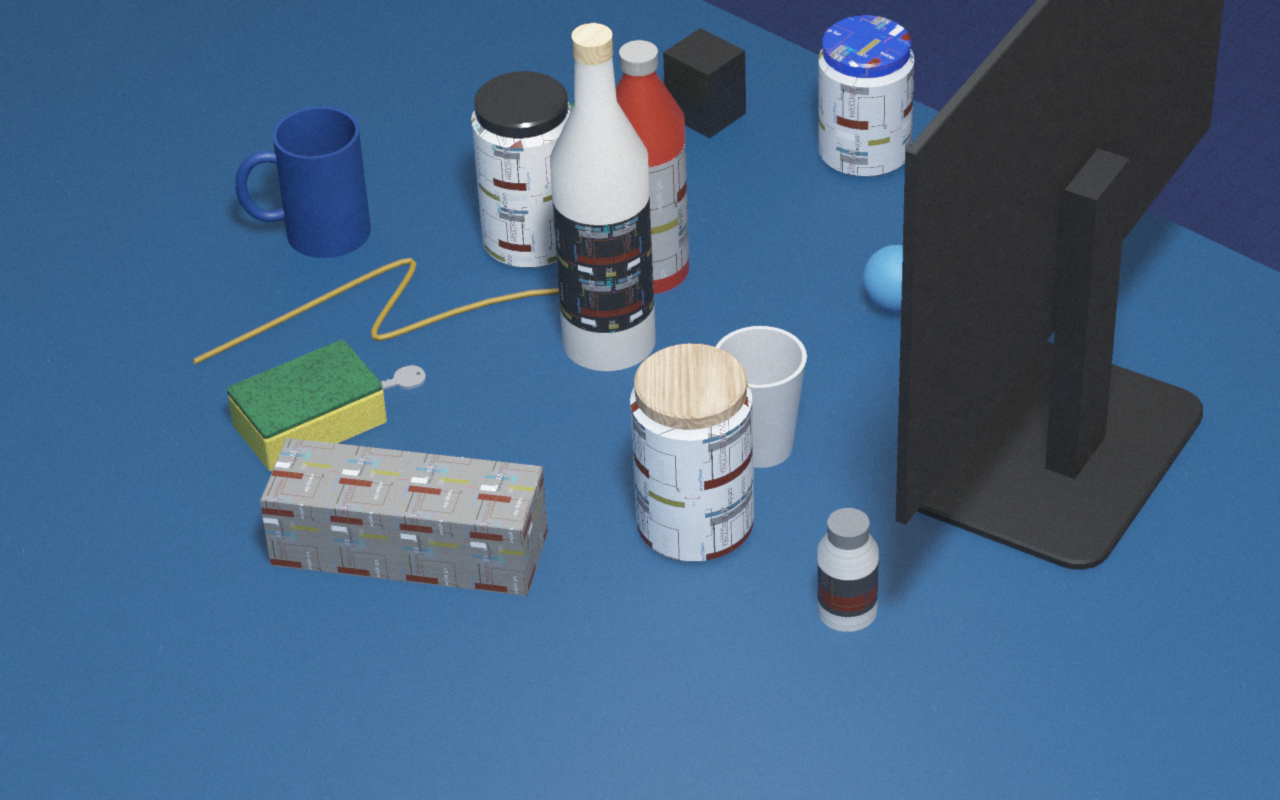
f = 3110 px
camera-to-monitor at column 1039, row 265 distance (meters):
2.21
point-to-point distance the box at column 405, row 516–the jar at column 693, row 452 (meters):
0.22
nearer of the point at column 640, row 37 and the bottle at column 847, row 572:
bottle at column 847, row 572
distance the bottle at column 847, row 572 to the point at column 1081, row 511 (meters):
0.22
3D dist the point at column 640, row 37 to the monitor at column 1039, row 265 (meters):
0.73
